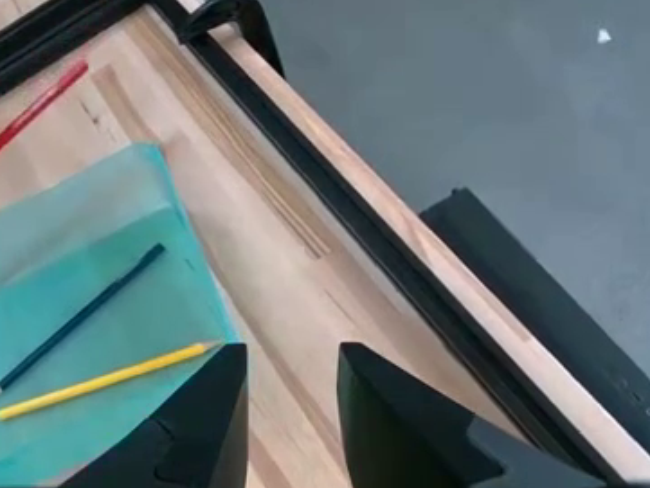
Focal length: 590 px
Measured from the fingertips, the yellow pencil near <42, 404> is 360 mm away.
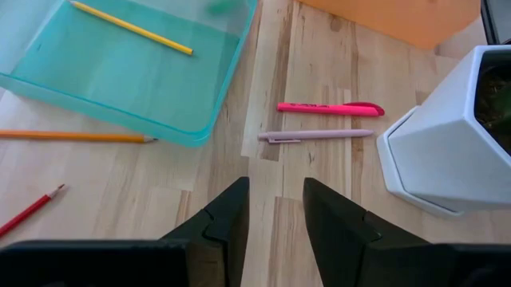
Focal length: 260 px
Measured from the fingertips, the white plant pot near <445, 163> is 184 mm away.
